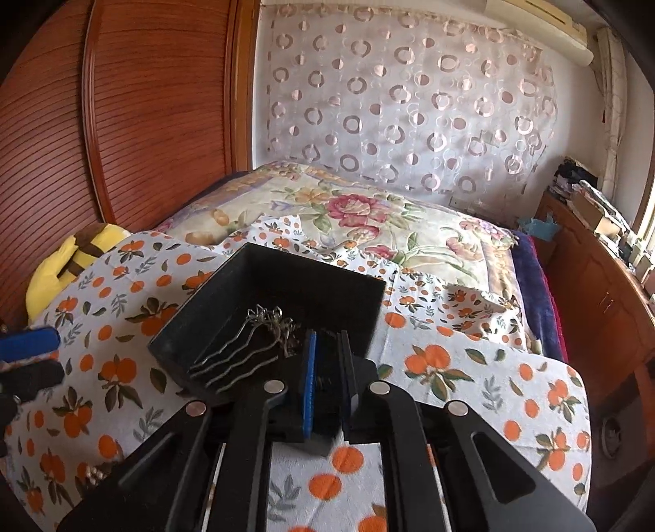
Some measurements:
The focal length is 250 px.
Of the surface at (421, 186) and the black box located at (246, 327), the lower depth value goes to the black box located at (246, 327).
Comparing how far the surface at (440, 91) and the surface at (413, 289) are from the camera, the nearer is the surface at (413, 289).
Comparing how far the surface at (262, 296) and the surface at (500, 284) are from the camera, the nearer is the surface at (262, 296).
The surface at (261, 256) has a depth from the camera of 8.3 inches.
